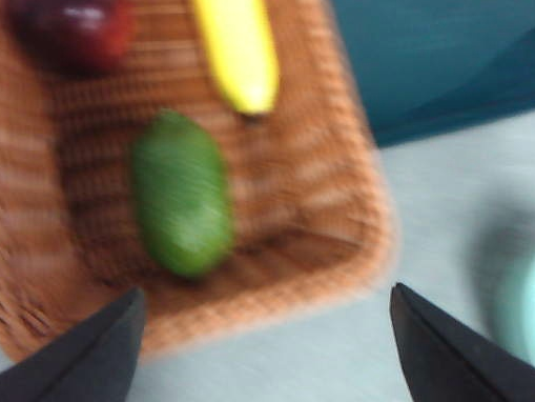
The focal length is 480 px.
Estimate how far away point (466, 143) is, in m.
0.346
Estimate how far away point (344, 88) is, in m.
0.264
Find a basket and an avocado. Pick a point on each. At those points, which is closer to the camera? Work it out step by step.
Basket: pixel (347, 248), depth ≈ 25.7 cm
Avocado: pixel (180, 195), depth ≈ 23.1 cm
Depths: 23.1 < 25.7
Closer: avocado
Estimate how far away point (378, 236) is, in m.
0.248
